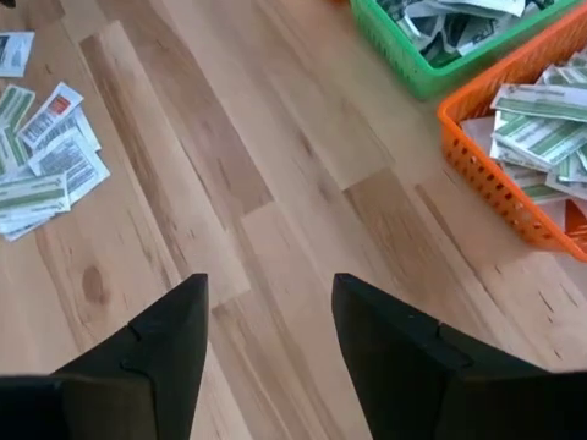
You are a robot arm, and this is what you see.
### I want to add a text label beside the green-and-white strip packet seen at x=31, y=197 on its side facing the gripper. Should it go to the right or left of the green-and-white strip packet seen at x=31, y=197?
right

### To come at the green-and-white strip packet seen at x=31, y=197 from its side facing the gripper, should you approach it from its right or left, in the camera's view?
right

